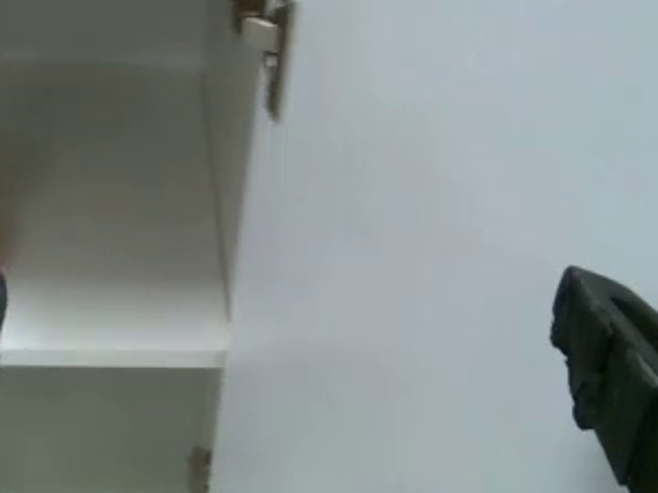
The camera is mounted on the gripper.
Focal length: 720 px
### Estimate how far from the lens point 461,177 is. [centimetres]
23.0 cm.

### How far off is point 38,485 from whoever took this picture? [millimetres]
680 mm.

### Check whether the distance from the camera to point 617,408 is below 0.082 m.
No.

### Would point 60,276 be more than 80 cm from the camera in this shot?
No.

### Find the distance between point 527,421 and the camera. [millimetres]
202 mm.

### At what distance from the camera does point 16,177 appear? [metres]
0.609 m.

